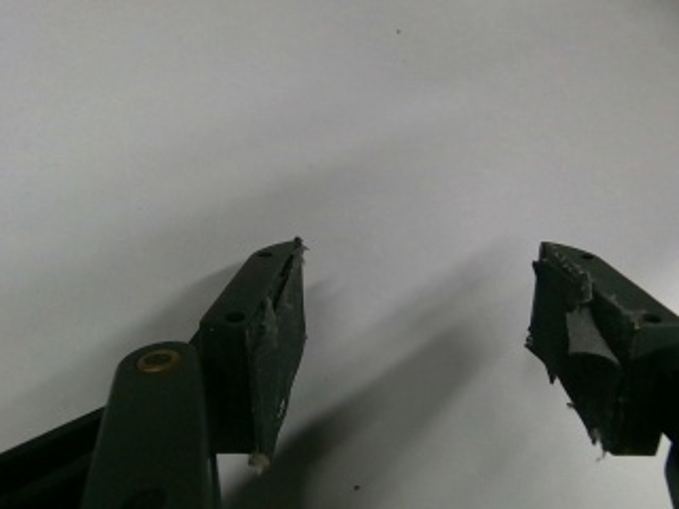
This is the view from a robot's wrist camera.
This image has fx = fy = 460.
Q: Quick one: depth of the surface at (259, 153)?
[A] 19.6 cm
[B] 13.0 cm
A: B
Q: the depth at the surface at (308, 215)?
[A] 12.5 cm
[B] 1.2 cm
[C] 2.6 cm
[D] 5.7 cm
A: A
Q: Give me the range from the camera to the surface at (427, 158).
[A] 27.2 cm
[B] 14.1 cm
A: B
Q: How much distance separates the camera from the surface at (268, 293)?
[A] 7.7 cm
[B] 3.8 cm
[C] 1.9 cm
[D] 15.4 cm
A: A
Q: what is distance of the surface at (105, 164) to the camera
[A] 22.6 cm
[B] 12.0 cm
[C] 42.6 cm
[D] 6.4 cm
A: B
